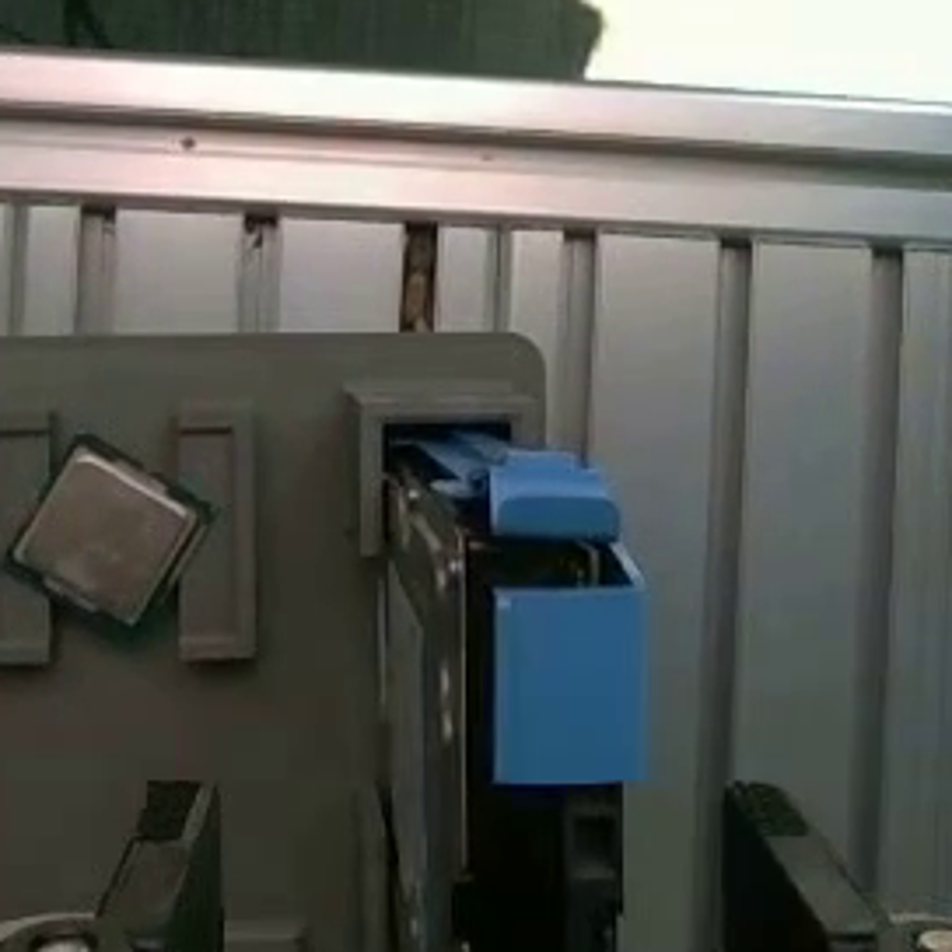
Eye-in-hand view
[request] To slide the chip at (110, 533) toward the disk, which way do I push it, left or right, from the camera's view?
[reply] right
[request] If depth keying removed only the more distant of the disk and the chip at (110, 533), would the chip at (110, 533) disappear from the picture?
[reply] yes
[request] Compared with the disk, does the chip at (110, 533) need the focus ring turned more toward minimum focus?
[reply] no
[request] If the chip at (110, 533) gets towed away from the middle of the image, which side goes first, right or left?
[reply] left
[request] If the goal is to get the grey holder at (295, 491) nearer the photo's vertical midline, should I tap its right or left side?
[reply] left
